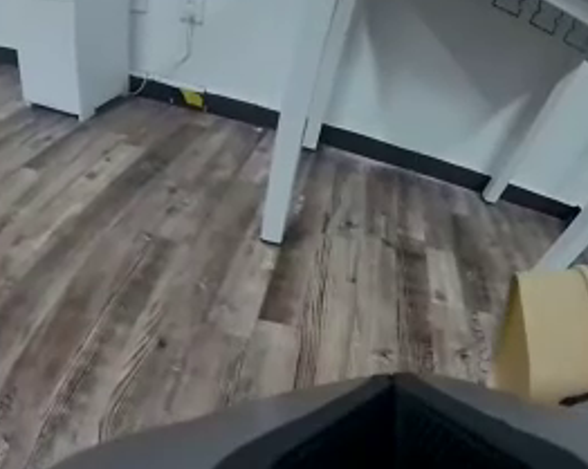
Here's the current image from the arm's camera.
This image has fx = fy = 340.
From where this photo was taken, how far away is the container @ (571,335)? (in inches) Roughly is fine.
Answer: 5 in.
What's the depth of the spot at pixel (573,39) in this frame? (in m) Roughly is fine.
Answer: 0.53 m.
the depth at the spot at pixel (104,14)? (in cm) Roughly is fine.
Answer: 99 cm.
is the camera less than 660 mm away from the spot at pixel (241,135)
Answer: No.
